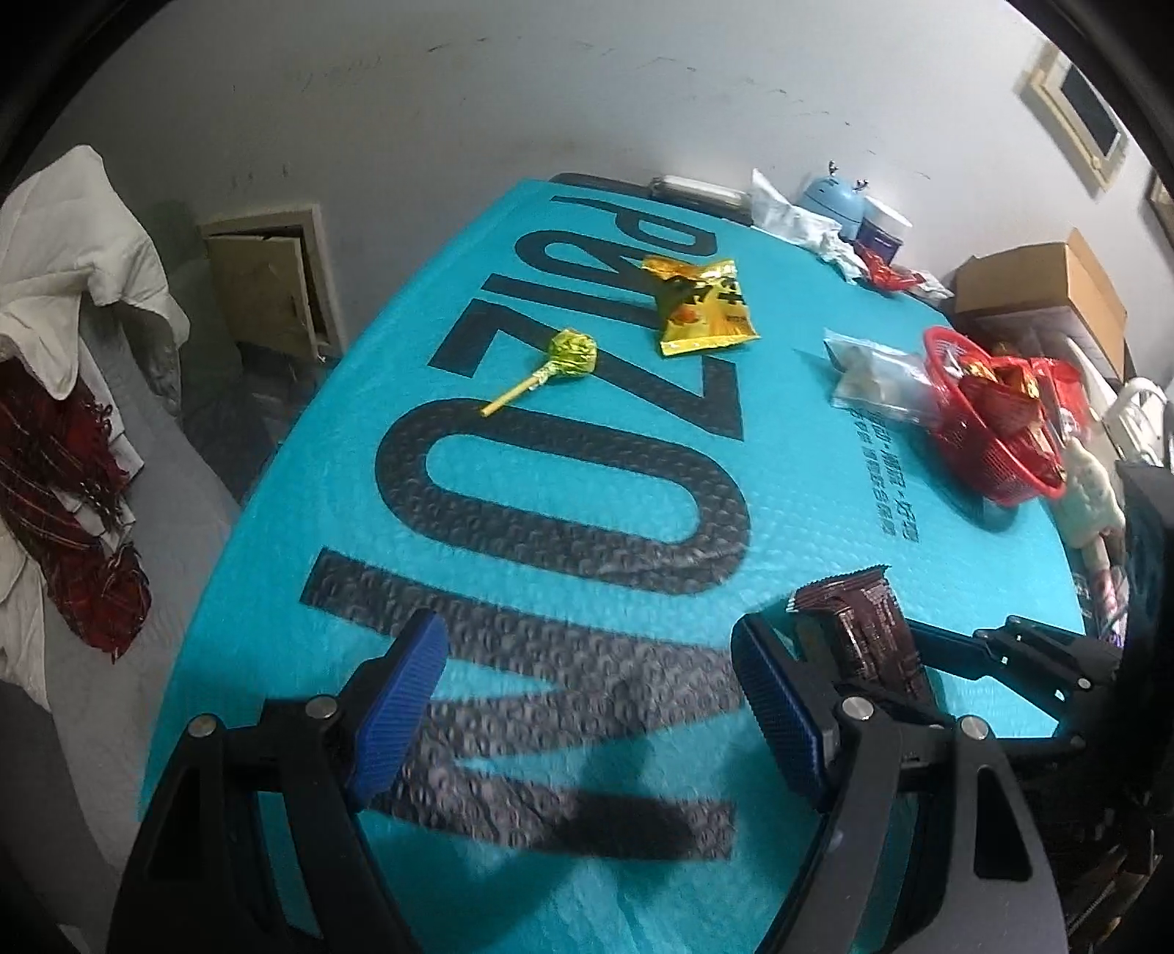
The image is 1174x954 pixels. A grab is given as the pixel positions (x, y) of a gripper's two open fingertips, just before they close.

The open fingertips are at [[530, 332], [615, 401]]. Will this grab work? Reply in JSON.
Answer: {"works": true}

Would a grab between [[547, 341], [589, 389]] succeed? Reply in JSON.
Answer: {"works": true}

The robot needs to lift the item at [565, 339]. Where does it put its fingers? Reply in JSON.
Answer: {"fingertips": [[518, 367], [555, 401]]}

